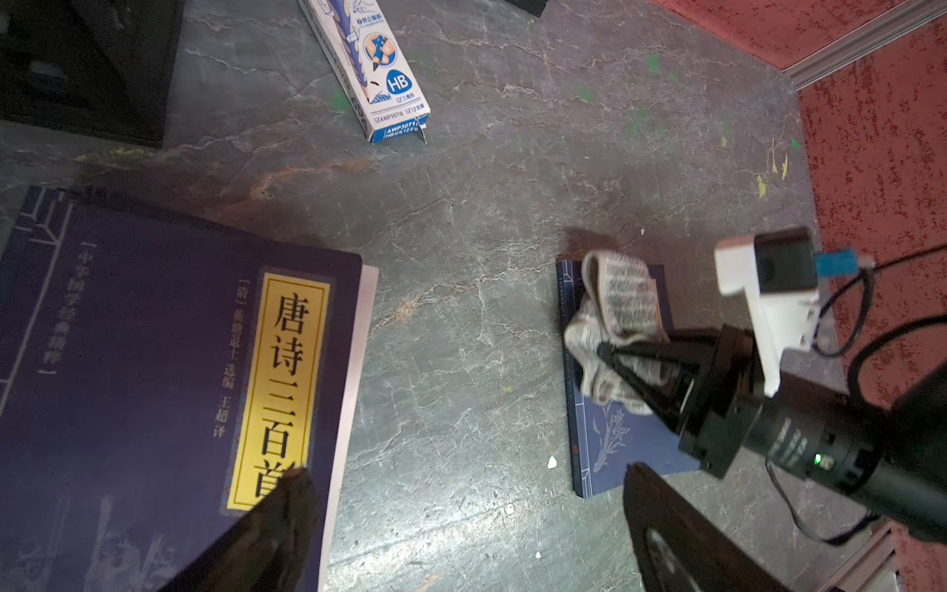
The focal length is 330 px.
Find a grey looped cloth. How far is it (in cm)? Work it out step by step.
Position in the image: (616, 317)
Endpoints: (601, 404), (631, 257)
Span in pixels = sqrt((631 - 601)**2 + (404 - 257)**2) = 150 px
Physical span ~ 12.0 cm
Depth = focal length * physical span / span in pixels = 330 * 12.0 / 150 = 26.4 cm
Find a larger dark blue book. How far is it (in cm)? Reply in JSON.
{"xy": [182, 331], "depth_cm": 13.7}
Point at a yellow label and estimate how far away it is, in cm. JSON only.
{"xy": [294, 301], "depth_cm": 13.6}
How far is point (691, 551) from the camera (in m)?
0.068
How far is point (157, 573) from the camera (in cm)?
12.8
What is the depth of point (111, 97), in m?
0.150
